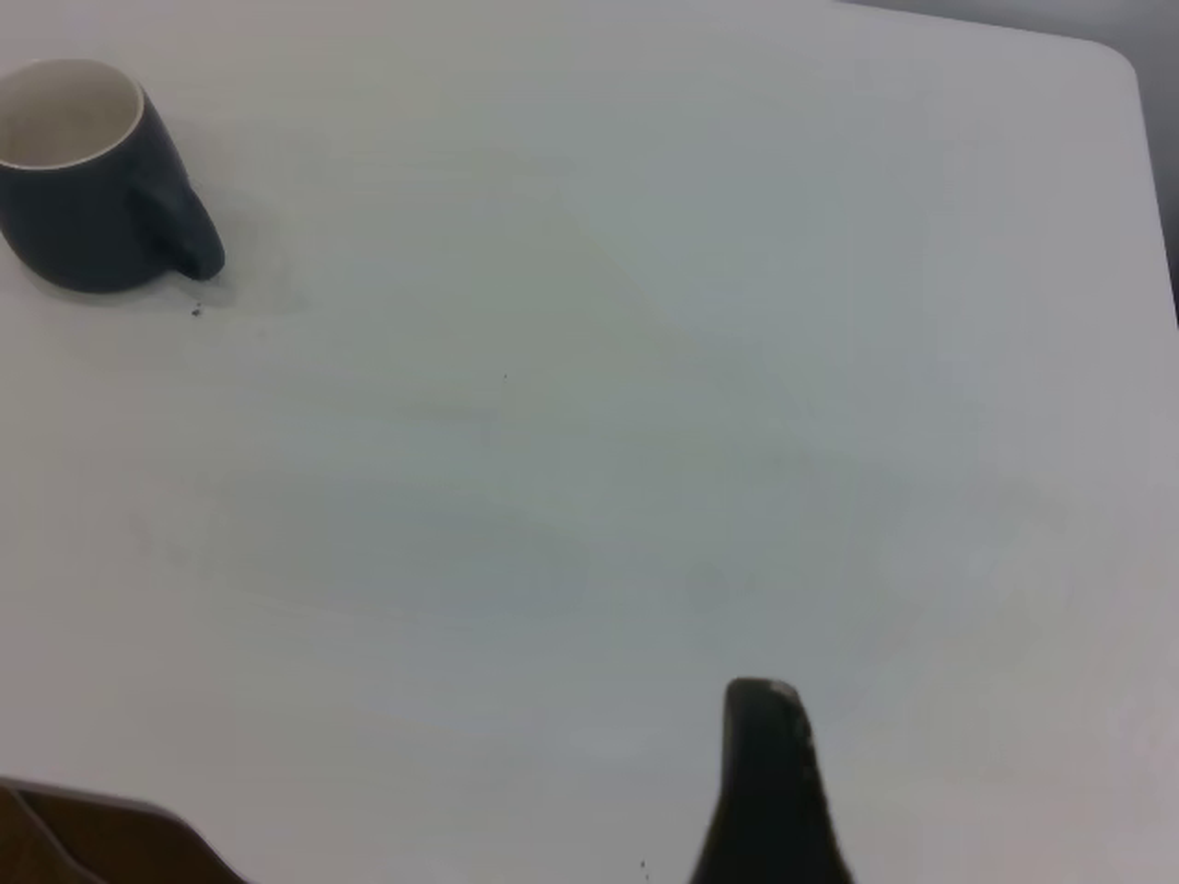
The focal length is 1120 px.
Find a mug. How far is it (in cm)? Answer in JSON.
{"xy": [93, 175], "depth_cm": 51.5}
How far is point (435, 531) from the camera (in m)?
0.522
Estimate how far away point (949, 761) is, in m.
0.478
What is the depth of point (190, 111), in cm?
65.4
